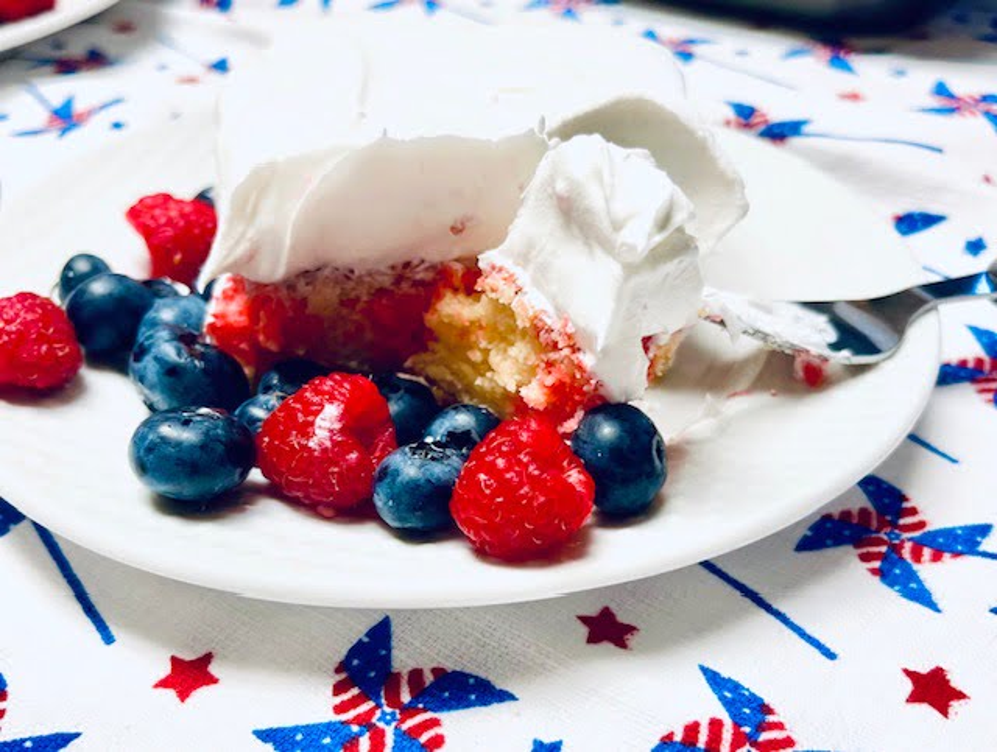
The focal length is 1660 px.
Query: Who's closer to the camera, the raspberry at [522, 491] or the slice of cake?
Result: raspberry
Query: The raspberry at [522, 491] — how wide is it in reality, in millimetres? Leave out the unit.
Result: 18
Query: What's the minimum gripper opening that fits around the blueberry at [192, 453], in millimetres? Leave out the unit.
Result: 17
